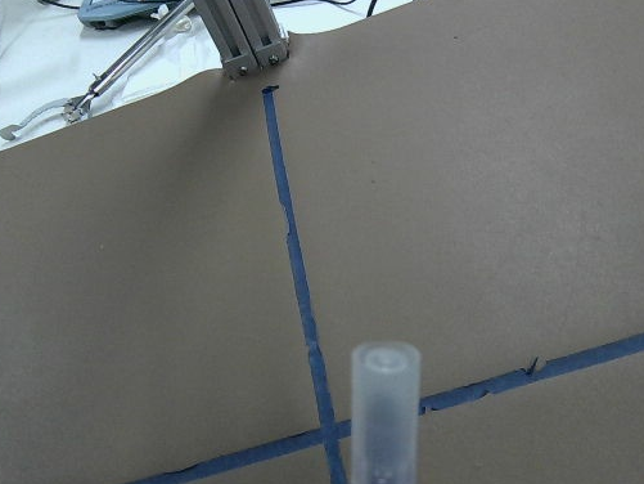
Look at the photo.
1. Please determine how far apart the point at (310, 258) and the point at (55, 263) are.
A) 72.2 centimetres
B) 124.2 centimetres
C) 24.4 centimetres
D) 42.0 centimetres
C
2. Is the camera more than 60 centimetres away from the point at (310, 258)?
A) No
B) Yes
A
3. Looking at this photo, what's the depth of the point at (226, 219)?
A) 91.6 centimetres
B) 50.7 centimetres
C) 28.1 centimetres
B
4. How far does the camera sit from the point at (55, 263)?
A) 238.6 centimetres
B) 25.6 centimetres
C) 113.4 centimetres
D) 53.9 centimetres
D
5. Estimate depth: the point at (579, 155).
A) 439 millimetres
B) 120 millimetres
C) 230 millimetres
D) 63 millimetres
A
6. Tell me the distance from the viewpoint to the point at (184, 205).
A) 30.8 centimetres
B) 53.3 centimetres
B
